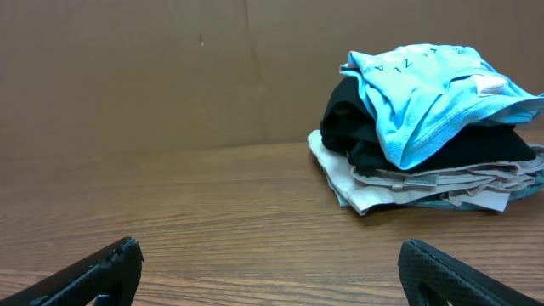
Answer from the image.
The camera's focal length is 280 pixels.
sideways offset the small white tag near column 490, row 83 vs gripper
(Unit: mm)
right 232 mm
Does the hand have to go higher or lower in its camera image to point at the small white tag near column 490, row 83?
up
